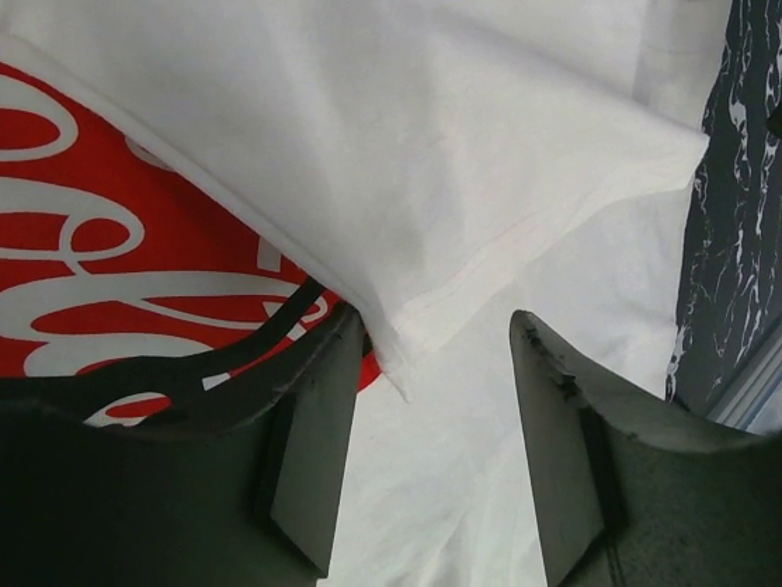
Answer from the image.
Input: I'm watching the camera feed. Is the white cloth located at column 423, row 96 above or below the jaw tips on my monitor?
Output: above
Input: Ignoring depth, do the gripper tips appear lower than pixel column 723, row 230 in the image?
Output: yes
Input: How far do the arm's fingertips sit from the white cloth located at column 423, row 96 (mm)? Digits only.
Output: 66
